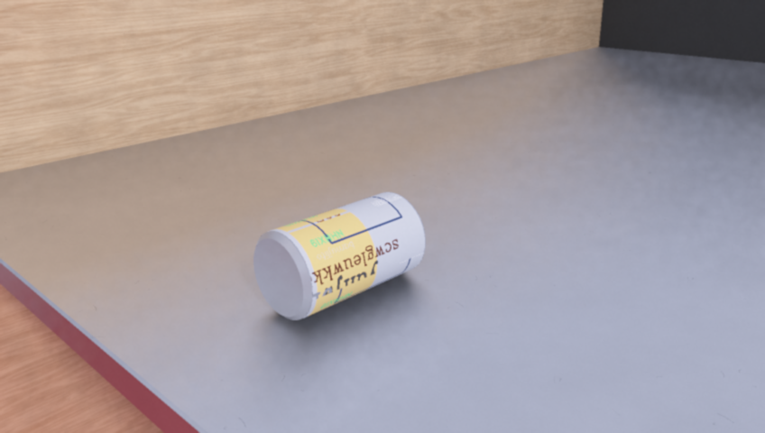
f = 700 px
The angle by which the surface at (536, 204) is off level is 0°.
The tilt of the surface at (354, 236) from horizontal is 47°.
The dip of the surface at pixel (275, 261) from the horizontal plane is 90°.
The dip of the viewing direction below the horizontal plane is 21°.
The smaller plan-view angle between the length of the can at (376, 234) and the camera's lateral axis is 44°.
